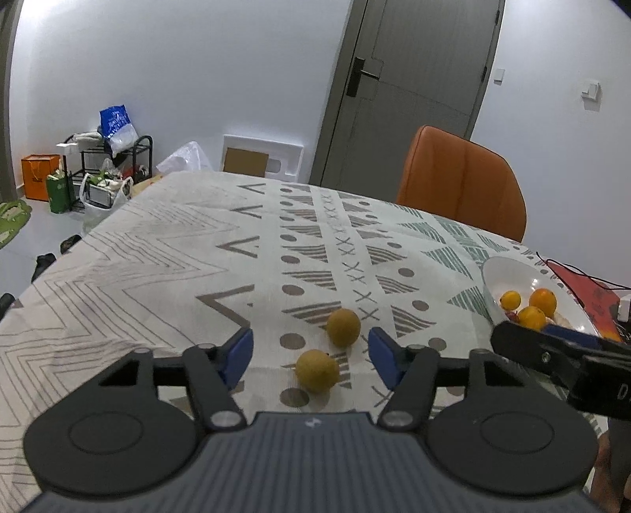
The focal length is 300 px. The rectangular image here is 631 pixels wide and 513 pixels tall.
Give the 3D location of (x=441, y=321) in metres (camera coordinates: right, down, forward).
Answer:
(0.122, 0.055, 0.256)

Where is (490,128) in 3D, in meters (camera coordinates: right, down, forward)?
(1.005, -0.767, 1.311)

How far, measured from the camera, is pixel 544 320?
23.7cm

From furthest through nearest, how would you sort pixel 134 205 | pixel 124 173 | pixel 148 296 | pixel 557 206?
pixel 124 173, pixel 557 206, pixel 134 205, pixel 148 296

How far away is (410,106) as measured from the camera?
143.7 cm

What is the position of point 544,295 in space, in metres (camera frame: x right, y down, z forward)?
(0.290, 0.040, 0.280)

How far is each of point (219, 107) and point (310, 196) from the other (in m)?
1.363

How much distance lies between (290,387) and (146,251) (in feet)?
0.604

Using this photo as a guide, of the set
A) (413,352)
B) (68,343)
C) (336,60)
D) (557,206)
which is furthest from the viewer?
(336,60)

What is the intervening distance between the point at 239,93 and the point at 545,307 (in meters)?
1.646

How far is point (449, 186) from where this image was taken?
0.724 m

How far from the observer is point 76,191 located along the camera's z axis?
1.508 metres

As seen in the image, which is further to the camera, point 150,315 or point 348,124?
point 348,124

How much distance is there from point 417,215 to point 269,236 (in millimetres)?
289

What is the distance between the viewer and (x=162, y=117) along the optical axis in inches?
56.19

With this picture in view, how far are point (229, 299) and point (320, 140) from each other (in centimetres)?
152.5

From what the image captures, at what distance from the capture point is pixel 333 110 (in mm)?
1462

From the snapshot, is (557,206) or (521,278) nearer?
(521,278)

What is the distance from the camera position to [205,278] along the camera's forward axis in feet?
0.763

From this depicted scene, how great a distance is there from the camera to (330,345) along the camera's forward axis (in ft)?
0.690

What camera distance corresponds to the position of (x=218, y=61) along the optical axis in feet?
4.179

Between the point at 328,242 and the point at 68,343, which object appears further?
the point at 328,242

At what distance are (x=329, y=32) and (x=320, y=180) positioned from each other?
885mm
